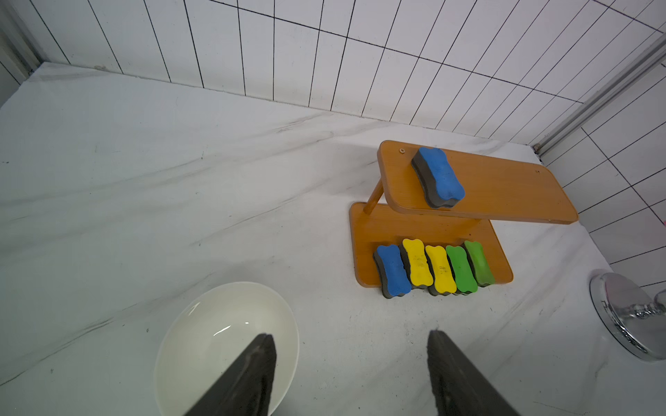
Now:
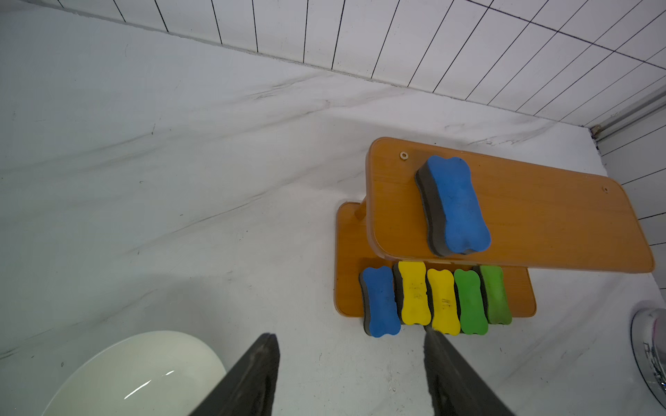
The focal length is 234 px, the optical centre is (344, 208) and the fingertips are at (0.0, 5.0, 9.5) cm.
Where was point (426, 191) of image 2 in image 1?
[420, 169]
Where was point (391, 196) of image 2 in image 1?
[398, 174]
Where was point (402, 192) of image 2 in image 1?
[404, 172]
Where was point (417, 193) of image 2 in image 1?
[414, 173]
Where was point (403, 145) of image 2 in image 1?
[400, 144]
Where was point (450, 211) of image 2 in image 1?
[437, 176]
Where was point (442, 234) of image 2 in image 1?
[434, 190]
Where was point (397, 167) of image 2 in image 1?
[399, 158]
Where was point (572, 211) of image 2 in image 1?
[517, 184]
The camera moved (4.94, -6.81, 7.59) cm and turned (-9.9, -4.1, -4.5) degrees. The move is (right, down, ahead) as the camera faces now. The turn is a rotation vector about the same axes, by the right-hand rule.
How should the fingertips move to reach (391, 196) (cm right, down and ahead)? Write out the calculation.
In image 1: (398, 174)
Lens distortion: small
Corrected for the turn = (398, 174) rotated by (9.9, 4.1, 4.5) degrees = (423, 135)
Shift in y = 135 − 196 = -61 px
Pixels from centre = 135 − 208 = -73 px
Depth = (focal length × move down − pixels from centre × move ahead) / shift = (234 × (-6.81) − (-73) × 7.59) / (-61) = (-1593.54 − (-554.07)) / (-61) = -1039.47 / (-61) = 17.0 cm
Right of the camera = (x − centre x) × depth / focal length = (391 − 344) × 17.0 / 234 = 3.4 cm
Down from the camera = (y − centre y) × depth / focal length = (196 − 208) × 17.0 / 234 = -0.9 cm
From the fingertips = (right, down, depth) − fingertips = (3.4, -0.9, 17.0) − (0.0, 5.0, 9.5) = (3.4, -5.9, 7.5) cm
Between the fingers? no
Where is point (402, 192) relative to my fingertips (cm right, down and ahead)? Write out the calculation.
In image 1: (404, 172)
Lens distortion: small
Corrected for the turn = (404, 172) rotated by (9.9, 4.1, 4.5) degrees = (430, 134)
Shift in y = 134 − 192 = -58 px
Pixels from centre = 134 − 208 = -74 px
Depth = (focal length × move down − pixels from centre × move ahead) / shift = (234 × (-6.81) − (-74) × 7.59) / (-58) = (-1593.54 − (-561.66)) / (-58) = -1031.88 / (-58) = 17.8 cm
Right of the camera = (x − centre x) × depth / focal length = (402 − 344) × 17.8 / 234 = 4.4 cm
Down from the camera = (y − centre y) × depth / focal length = (192 − 208) × 17.8 / 234 = -1.2 cm
From the fingertips = (right, down, depth) − fingertips = (4.4, -1.2, 17.8) − (0.0, 5.0, 9.5) = (4.4, -6.2, 8.3) cm
Between the fingers? no
